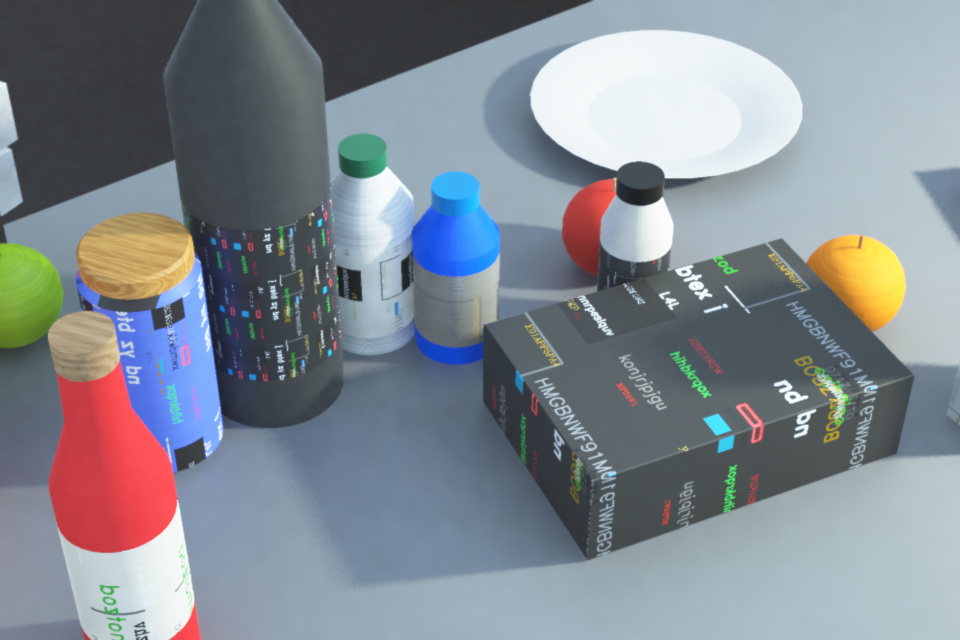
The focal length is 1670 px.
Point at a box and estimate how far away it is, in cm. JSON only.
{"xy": [691, 394], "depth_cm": 97.0}
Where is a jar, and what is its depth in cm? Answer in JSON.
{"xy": [156, 327], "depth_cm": 93.2}
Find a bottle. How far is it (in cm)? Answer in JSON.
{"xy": [372, 248], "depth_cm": 104.0}
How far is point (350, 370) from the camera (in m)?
1.08
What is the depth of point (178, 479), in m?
1.01
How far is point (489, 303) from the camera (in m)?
1.07
